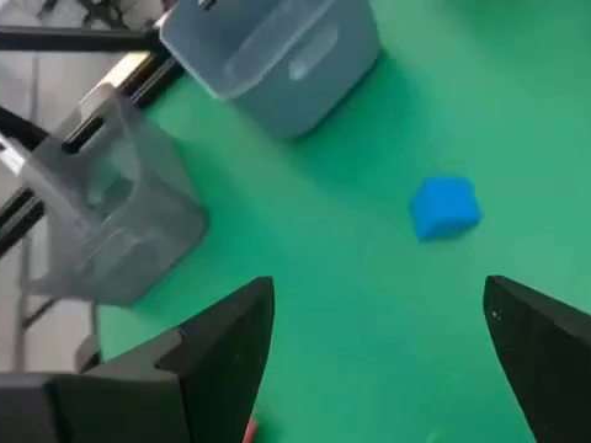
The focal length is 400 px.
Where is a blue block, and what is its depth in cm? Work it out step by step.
Pixel: (445, 207)
Endpoints: (411, 212), (477, 201)
Apparent size = sqrt((477 - 411)^2 + (212 - 201)^2) = 67 px
True size ≈ 4.0 cm
Depth = focal length * true size / apparent size = 400 * 4.0 / 67 = 23.9 cm
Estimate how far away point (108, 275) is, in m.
0.323
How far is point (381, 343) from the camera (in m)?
0.238
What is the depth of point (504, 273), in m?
0.219
